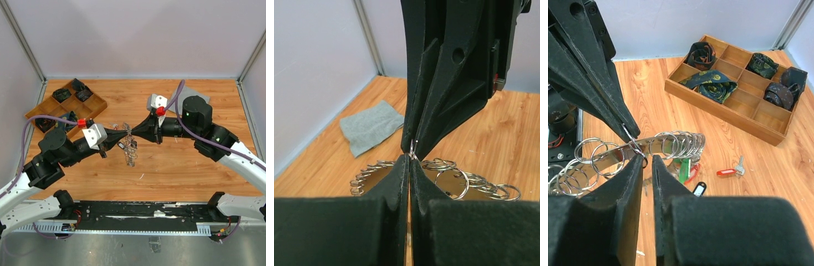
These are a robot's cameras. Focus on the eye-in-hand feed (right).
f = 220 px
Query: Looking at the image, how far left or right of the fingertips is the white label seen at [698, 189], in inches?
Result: Probably 4.1 inches right.
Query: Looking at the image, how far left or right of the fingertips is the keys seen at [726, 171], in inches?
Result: Probably 6.9 inches right.
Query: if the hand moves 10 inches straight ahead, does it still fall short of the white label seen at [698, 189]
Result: No.
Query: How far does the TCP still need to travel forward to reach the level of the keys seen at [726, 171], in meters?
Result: Still 0.179 meters.
